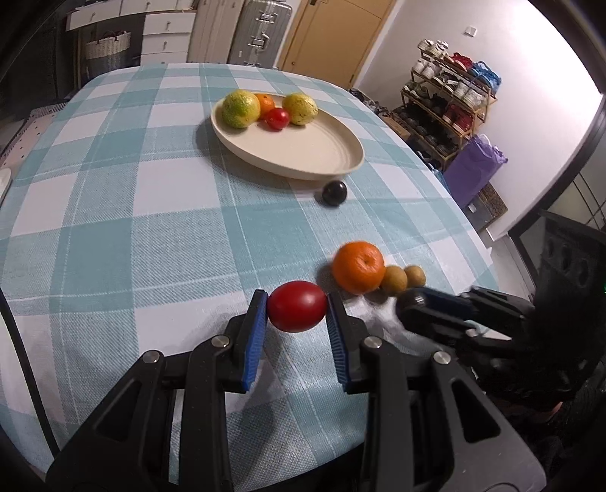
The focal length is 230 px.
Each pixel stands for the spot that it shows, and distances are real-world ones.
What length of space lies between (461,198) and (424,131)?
0.568 meters

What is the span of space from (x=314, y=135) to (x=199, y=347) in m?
0.301

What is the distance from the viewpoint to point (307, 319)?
110 millimetres

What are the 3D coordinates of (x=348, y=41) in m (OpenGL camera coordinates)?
(0.533, 2.024, -1.725)

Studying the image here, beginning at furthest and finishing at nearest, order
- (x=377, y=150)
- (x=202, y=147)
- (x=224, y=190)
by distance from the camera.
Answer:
(x=377, y=150), (x=202, y=147), (x=224, y=190)

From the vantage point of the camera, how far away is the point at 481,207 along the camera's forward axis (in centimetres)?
125.1

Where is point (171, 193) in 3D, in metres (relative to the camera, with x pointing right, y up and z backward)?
(-0.108, 0.037, -0.176)

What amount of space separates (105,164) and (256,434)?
0.263m

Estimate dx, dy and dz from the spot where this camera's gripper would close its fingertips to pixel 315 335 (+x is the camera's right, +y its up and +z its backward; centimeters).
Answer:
(1.3, -3.2, -1.7)

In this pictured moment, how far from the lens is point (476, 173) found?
1.124 meters

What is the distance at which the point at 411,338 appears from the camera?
6.57 inches

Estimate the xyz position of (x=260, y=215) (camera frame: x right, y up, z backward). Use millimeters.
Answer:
(-31, 18, -194)

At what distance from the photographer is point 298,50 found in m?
1.723

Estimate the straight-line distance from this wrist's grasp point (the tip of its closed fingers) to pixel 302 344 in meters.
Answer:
0.038

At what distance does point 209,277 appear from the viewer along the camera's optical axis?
5.83 inches

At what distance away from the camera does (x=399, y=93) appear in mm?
1810

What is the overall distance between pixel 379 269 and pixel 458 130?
1.638 metres

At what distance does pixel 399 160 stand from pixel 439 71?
1.597 metres

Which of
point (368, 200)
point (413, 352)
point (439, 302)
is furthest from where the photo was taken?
point (368, 200)

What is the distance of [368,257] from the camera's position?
164 mm

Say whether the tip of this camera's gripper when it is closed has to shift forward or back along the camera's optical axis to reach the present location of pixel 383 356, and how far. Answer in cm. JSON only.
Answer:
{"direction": "back", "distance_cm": 6.0}

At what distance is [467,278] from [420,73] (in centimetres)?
177.0

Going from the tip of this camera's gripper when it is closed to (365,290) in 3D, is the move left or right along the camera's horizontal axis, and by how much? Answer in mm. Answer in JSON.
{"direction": "right", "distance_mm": 50}

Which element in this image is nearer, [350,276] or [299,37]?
[350,276]

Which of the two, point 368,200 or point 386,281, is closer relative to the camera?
point 386,281

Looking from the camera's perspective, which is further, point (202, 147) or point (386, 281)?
point (202, 147)

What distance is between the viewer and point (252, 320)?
0.312 feet
